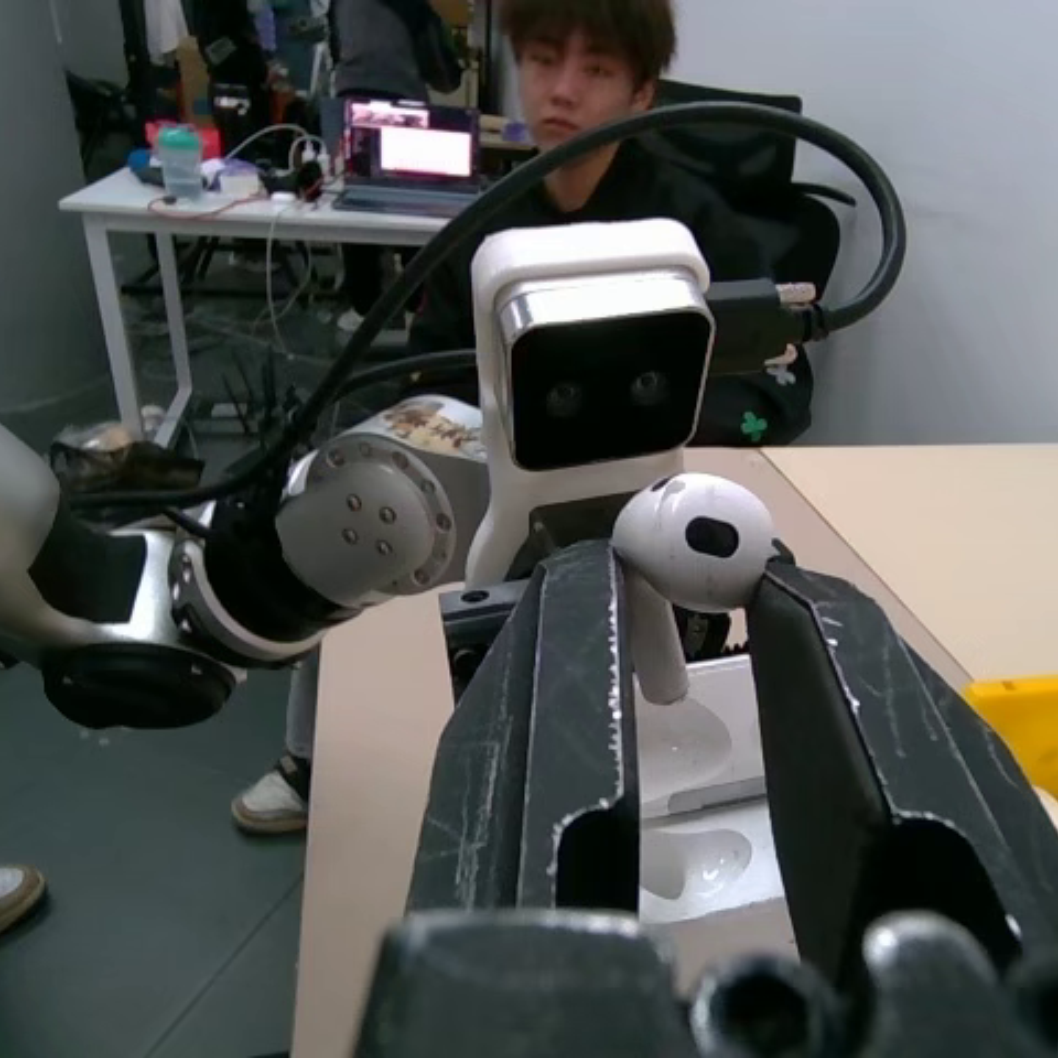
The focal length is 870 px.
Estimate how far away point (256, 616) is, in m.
0.307
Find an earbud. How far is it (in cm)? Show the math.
Position in the image: (695, 534)
Opposite edges: (627, 505), (761, 572)
Span in the image = sqrt((761 - 627)**2 + (572 - 505)**2) = 150 px
True span ~ 1.7 cm
Distance from the camera = focal length * true span / span in the image = 870 * 1.7 / 150 = 9.9 cm
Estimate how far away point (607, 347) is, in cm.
16.4
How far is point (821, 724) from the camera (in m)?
0.070
